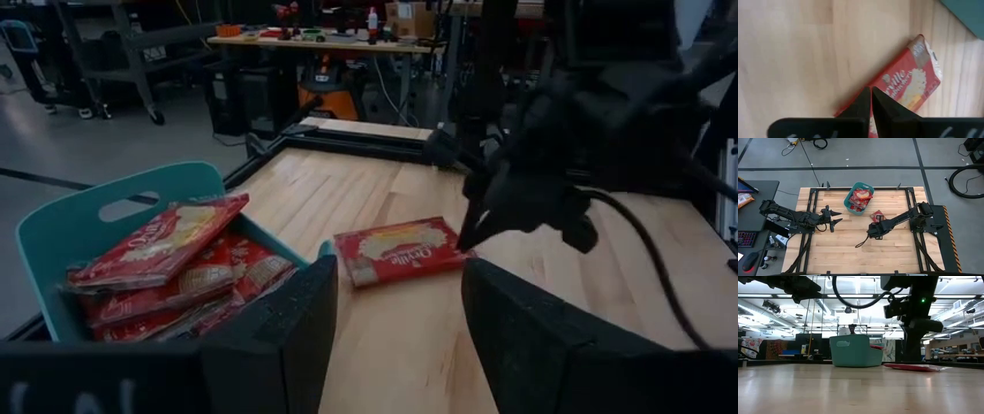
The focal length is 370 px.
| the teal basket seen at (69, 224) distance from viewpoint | 34.6 cm |
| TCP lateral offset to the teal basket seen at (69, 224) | 29.4 cm left |
